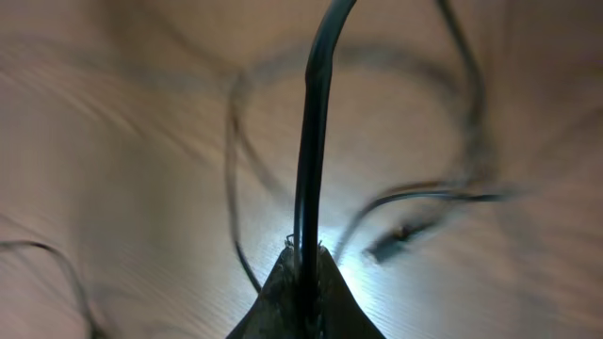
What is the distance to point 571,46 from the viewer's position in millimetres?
188

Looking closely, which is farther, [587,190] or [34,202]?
[34,202]

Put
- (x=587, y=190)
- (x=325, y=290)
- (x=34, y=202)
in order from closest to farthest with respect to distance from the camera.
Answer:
(x=325, y=290) → (x=587, y=190) → (x=34, y=202)

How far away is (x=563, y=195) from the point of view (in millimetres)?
197

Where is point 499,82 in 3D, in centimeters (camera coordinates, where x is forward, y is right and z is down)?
(20.3, 13.5, -5.7)

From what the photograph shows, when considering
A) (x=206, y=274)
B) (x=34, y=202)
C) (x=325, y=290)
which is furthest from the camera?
(x=34, y=202)

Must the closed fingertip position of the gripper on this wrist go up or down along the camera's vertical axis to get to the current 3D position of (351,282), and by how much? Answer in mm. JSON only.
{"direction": "down", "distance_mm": 61}

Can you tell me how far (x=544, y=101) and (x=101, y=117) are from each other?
40.3cm

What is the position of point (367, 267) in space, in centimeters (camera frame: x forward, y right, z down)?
(24.7, 5.6, 8.1)

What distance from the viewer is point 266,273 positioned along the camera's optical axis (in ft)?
0.92

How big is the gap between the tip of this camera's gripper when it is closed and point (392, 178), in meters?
0.16

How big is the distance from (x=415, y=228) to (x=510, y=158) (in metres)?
0.08

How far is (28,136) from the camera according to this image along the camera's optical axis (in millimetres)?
385

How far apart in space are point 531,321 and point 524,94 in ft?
0.51

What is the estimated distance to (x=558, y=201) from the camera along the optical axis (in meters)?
0.20

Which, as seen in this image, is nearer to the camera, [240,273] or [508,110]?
[508,110]

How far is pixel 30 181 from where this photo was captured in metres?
0.39

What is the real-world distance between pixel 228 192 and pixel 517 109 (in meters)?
0.24

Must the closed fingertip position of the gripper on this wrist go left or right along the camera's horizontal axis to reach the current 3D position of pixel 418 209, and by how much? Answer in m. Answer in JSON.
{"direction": "right", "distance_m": 0.090}

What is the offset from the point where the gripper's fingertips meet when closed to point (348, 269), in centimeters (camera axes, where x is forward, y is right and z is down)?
(15.8, 4.1, 4.9)

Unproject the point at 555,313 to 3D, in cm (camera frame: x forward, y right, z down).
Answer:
(20.5, 17.4, 9.8)

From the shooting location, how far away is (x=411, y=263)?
235mm

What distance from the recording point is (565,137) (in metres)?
0.19

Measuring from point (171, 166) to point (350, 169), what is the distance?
18.2cm

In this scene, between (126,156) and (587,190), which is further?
(126,156)

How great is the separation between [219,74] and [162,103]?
7.1 cm

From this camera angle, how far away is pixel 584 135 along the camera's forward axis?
0.623 feet
